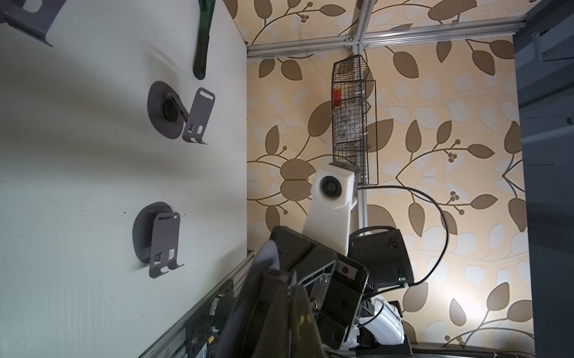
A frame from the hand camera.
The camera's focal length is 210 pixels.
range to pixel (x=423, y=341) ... 69.5 cm
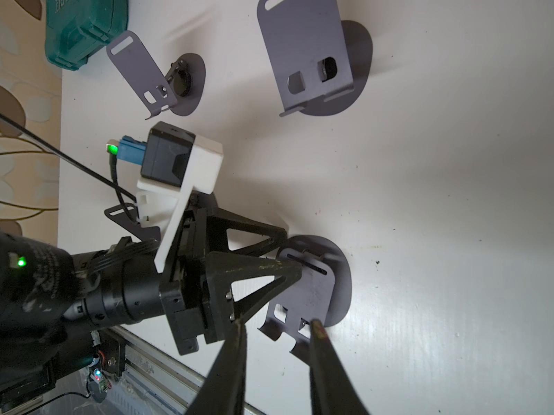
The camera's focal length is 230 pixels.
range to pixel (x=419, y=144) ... 18.8 cm
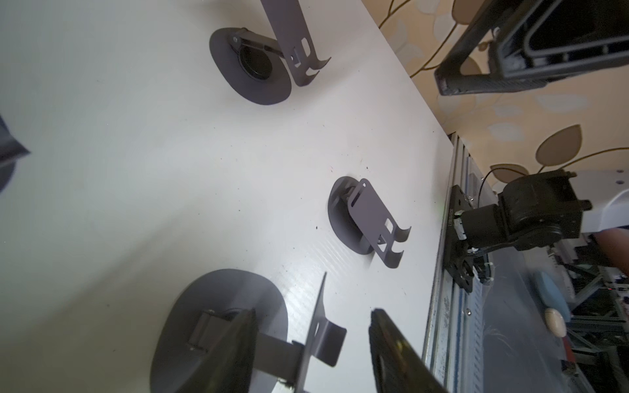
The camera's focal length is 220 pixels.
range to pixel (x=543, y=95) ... 47.9 cm
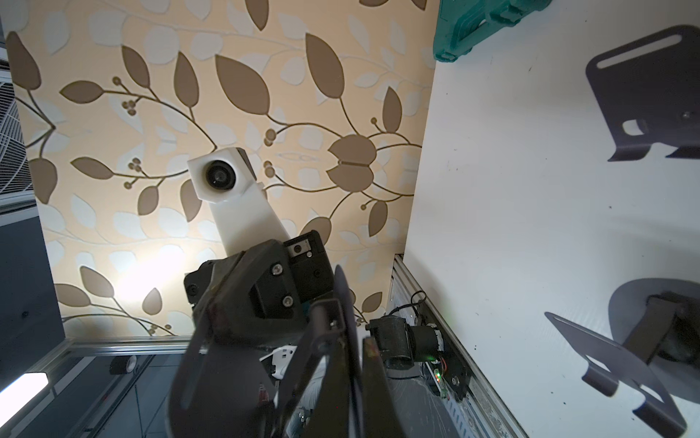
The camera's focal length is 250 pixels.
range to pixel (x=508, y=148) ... 36.9 cm
